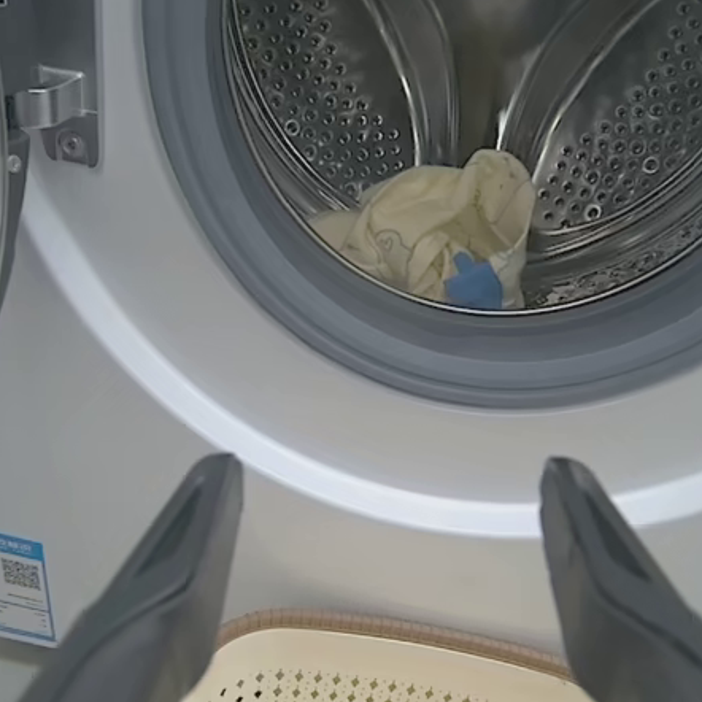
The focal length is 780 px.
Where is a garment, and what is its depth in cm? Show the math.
Location: (442, 213)
Edges: (330, 211), (527, 233)
Span in the image = √((527 − 330)² + (233 − 211)²) = 198 px
Physical span ≈ 12.8 cm
Depth = focal length × physical span ÷ span in the image = 780 × 12.8 ÷ 198 = 50.4 cm
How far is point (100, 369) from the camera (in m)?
0.416
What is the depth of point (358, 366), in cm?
42.0
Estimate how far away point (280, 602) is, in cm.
50.5
